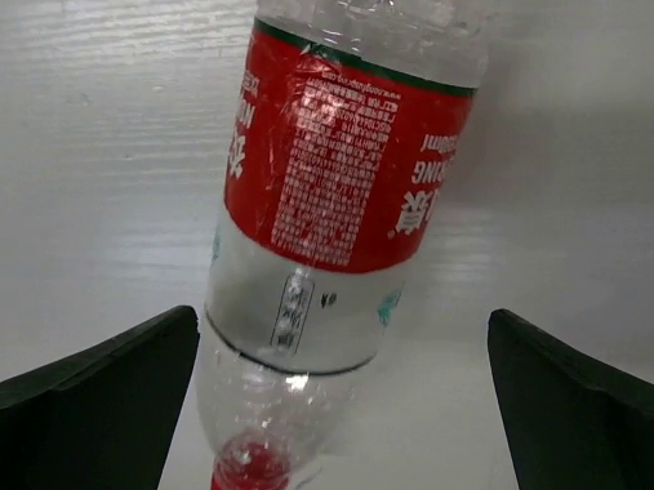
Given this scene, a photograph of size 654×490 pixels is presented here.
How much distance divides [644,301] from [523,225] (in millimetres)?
58

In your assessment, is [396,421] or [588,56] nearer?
[588,56]

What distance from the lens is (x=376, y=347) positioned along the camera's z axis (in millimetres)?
162

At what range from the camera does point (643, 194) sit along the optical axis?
17.1 centimetres

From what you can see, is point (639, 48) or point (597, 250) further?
point (597, 250)

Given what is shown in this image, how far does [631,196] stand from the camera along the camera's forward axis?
0.172 m

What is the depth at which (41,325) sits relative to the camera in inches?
9.62

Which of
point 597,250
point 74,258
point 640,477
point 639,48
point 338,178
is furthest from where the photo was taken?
point 74,258

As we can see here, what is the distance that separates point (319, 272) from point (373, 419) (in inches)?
4.95

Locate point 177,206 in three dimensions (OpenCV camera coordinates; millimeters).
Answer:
(-59, -15, 206)

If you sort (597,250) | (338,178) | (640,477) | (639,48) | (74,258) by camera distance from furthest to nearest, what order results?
(74,258), (597,250), (639,48), (338,178), (640,477)

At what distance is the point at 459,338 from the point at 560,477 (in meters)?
0.120

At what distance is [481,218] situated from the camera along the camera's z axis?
185 mm

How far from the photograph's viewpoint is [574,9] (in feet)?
0.499

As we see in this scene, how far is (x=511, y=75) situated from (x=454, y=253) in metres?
0.067

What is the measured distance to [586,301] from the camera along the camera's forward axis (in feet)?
0.629

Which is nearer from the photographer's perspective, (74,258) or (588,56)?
(588,56)

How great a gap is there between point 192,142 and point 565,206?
0.457 ft

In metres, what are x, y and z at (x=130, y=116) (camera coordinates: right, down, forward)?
(-0.073, -0.048, 0.193)

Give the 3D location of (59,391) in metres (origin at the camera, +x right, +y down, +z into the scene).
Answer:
(-0.045, 0.025, 0.087)

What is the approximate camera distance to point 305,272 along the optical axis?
0.137 meters

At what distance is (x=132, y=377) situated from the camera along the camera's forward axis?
110 millimetres

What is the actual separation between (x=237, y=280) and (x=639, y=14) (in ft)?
0.479
